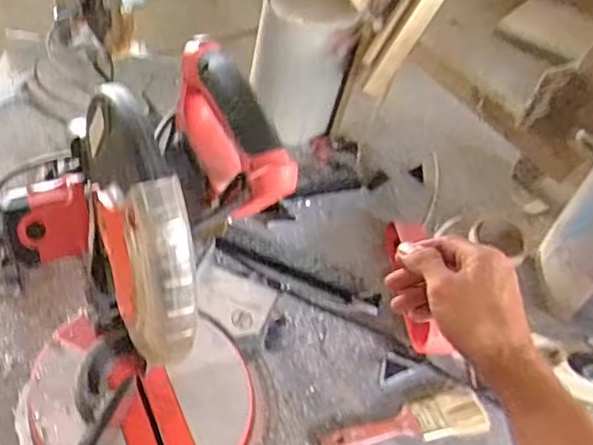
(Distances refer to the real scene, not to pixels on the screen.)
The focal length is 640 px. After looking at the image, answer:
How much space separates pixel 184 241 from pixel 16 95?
780 mm

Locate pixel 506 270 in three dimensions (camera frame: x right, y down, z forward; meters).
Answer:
(0.149, 0.038, 0.529)

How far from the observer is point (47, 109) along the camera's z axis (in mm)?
1092

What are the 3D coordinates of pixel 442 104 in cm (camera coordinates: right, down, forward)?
(25.1, -21.5, 128.4)

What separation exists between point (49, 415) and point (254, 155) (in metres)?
0.405

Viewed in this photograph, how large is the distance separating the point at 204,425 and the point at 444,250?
34.3cm

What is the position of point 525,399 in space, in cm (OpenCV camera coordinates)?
(14.5, 11.9, 46.8)

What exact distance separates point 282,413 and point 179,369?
15.3cm

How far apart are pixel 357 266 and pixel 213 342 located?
0.984 ft

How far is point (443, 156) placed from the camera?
4.030ft

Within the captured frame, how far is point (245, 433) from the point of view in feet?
2.421

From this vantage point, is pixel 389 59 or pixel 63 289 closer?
pixel 63 289

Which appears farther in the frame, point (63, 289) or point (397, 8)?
point (397, 8)

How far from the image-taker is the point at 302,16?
3.650 feet

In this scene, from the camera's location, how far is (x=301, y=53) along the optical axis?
1063 mm

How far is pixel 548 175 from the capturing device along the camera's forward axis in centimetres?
119.1

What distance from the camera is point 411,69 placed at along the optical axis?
130.9 cm

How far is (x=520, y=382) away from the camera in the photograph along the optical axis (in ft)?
1.551

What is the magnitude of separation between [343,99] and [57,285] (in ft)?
1.877

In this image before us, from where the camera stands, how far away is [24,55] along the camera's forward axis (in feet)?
3.711
